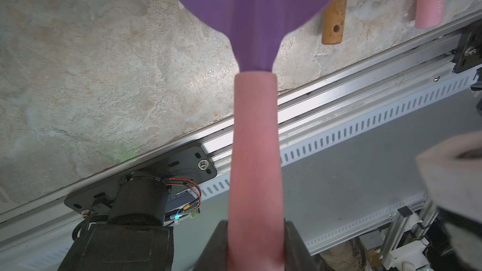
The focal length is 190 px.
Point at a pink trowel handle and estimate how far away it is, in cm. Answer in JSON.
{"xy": [255, 255], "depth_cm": 6.3}
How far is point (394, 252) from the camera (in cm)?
66.4
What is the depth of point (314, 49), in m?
0.230
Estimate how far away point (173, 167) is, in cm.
25.5
